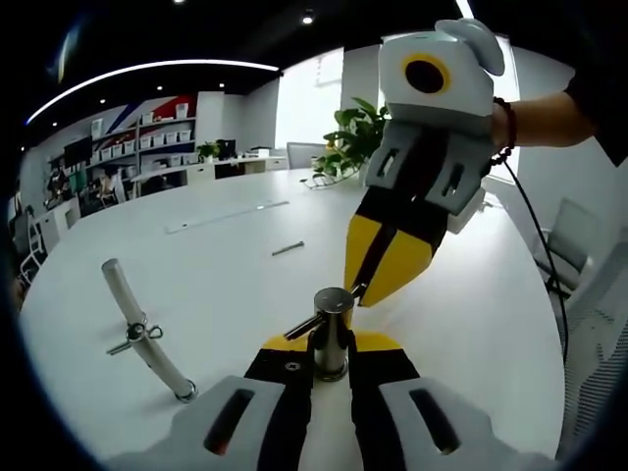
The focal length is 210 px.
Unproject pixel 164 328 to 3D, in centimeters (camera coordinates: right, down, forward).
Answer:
(-14.2, 7.8, 12.7)

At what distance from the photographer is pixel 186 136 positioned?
12.112 ft

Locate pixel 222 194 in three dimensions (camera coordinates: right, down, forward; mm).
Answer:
(-321, -135, 569)

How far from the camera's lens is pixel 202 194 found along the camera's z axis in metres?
0.58

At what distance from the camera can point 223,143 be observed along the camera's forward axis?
10.179 ft

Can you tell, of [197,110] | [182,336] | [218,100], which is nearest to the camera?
[182,336]

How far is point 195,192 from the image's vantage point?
0.62 meters

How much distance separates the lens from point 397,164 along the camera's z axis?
0.394 feet

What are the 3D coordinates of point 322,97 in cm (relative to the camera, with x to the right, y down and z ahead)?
(-7.8, -237.6, 291.3)

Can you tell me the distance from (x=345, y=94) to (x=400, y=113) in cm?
305.6

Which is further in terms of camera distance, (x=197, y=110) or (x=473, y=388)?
(x=197, y=110)

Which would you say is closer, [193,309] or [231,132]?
[193,309]

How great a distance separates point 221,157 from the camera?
304.4cm

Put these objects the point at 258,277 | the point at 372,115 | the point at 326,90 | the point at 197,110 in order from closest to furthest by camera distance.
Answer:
the point at 258,277
the point at 372,115
the point at 326,90
the point at 197,110

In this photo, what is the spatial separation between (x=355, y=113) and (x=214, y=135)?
5075mm

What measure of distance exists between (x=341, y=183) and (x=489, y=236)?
560 millimetres

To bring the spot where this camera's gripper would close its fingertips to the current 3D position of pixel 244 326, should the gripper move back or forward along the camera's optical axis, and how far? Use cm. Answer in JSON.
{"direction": "forward", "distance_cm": 3.5}

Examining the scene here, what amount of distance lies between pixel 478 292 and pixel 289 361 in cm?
23.4

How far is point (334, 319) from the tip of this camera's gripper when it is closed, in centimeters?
3.0

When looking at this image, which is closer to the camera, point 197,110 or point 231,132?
point 197,110

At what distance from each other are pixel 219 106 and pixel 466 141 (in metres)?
5.90

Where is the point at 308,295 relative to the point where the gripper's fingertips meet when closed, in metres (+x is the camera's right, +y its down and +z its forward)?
(-0.021, -0.004, 0.079)

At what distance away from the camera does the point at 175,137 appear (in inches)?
136.75

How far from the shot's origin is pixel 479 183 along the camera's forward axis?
0.09 meters

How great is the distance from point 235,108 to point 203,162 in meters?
2.82

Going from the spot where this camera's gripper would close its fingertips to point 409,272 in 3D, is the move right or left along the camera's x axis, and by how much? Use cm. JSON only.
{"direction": "right", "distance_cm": 3.8}

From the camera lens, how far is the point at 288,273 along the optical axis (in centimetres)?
22.8
